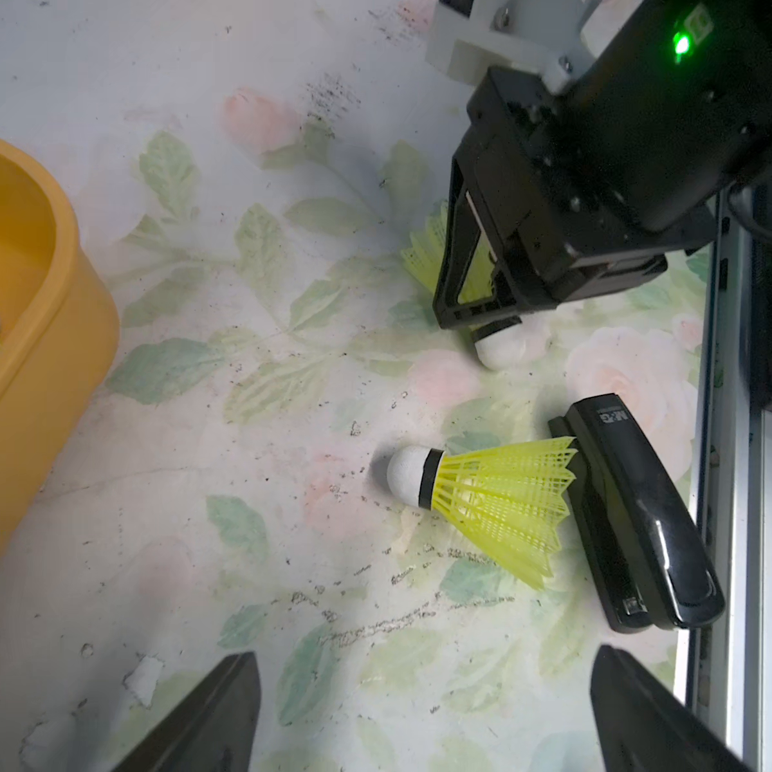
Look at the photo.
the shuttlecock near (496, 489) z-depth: 18.1 centimeters
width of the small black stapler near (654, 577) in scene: 4.8 centimeters
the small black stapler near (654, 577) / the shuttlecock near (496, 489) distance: 7.3 centimeters
